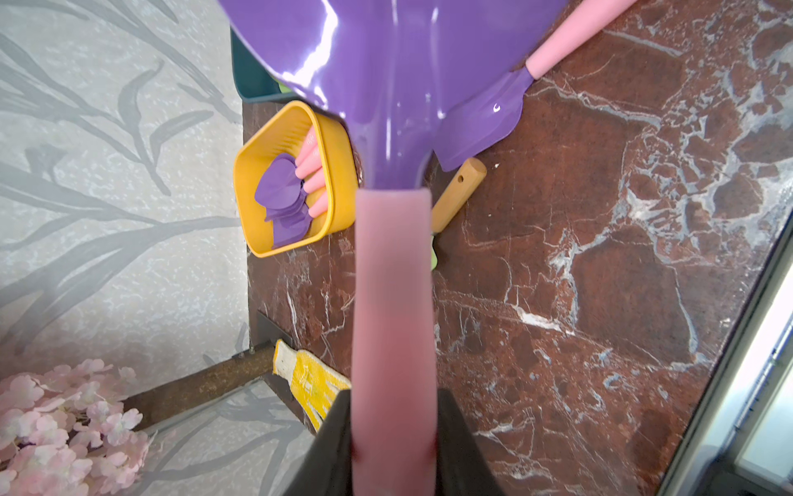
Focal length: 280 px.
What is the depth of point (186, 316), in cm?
59.4
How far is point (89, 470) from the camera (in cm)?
34.2
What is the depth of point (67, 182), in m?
0.430
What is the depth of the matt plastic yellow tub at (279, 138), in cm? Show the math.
True span ≈ 18.8 cm
Opposite edges: (280, 111), (308, 243)
Span in pixels = √((308 − 280)² + (243 − 111)²) = 135 px
Depth = focal length × true span ÷ span in pixels = 280 × 18.8 ÷ 135 = 39.0 cm
